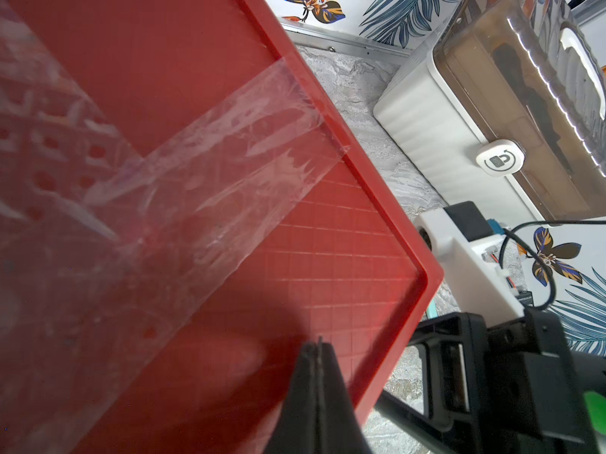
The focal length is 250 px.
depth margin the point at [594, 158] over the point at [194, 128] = 7.8 in
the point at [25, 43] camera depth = 3.0 in
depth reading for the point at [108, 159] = 3.2 in
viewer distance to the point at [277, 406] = 3.6 in
